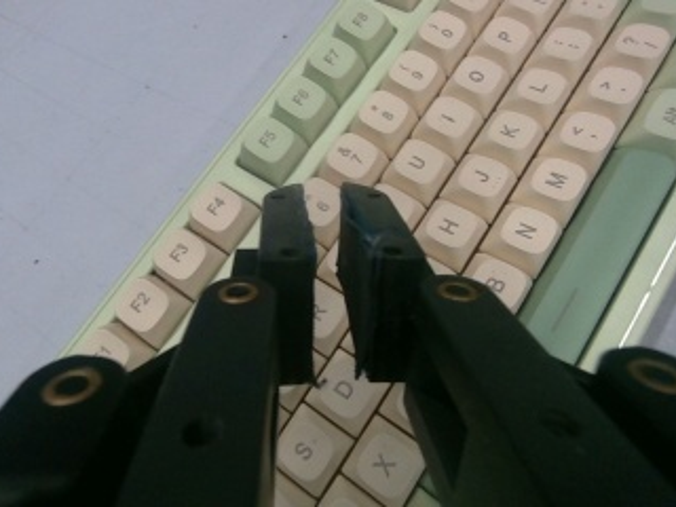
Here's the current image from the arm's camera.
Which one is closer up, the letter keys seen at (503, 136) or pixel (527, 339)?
pixel (527, 339)
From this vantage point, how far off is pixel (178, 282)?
approx. 5.4 inches
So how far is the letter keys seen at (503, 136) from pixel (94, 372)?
approx. 5.2 inches
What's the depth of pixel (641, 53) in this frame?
approx. 6.0 inches
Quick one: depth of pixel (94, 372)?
approx. 2.4 inches
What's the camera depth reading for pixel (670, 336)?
approx. 5.8 inches
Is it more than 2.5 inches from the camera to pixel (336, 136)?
yes
